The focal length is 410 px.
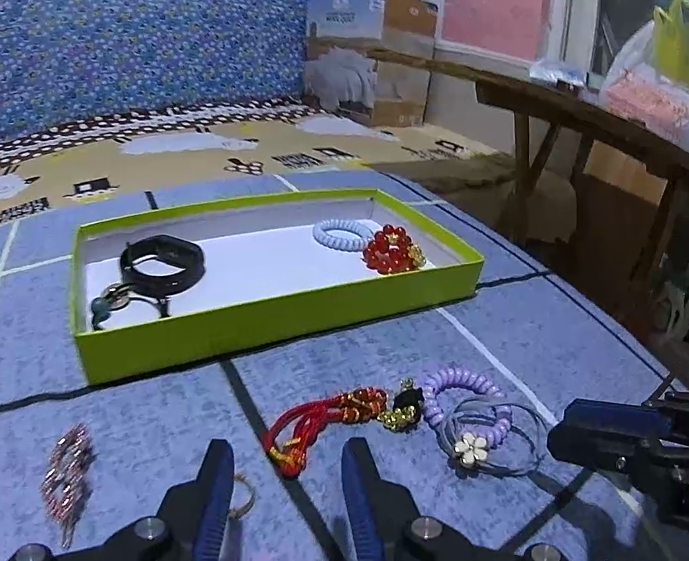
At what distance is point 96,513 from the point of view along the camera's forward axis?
0.395 ft

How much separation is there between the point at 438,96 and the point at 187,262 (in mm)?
1458

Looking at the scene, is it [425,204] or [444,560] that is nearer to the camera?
[444,560]

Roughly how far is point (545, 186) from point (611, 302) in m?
0.433

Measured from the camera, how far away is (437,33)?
1363 millimetres

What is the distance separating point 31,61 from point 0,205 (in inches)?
29.13

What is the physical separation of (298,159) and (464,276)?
63.0 centimetres

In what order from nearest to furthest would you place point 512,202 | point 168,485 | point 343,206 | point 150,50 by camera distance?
point 168,485 < point 343,206 < point 512,202 < point 150,50

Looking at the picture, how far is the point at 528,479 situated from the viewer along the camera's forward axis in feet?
0.557

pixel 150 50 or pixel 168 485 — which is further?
pixel 150 50

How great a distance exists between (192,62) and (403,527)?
5.016 feet

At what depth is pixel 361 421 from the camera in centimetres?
19.1

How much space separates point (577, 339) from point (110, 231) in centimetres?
38.0

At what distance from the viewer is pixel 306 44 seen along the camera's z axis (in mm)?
1416

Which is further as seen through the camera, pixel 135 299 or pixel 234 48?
pixel 234 48

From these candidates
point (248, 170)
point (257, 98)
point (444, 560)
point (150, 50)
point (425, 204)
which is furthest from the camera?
point (257, 98)

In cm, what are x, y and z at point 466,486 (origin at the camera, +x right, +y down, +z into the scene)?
(5.9, 9.1, 16.4)

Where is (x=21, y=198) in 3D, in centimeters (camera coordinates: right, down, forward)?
(-58.1, -18.1, 56.9)

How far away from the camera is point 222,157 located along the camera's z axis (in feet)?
2.699

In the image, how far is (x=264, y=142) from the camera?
97.0 centimetres

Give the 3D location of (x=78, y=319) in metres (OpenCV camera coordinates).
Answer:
(-0.142, 0.017, 0.185)

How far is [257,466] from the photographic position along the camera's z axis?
0.158 meters

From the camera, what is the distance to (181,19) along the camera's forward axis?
1.120 meters
